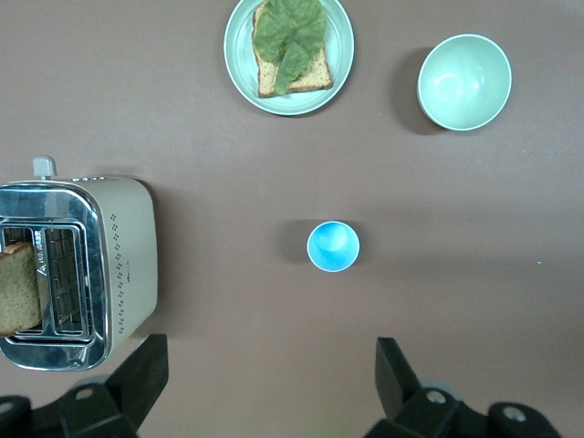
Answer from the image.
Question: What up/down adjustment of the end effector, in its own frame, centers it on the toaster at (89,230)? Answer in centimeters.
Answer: up 2.9 cm

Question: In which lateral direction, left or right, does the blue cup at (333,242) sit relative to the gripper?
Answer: right

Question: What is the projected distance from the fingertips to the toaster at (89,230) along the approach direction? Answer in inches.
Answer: 10.7 in

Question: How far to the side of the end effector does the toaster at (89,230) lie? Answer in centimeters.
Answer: left 24.2 cm

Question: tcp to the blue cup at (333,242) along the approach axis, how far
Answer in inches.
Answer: 17.1 in

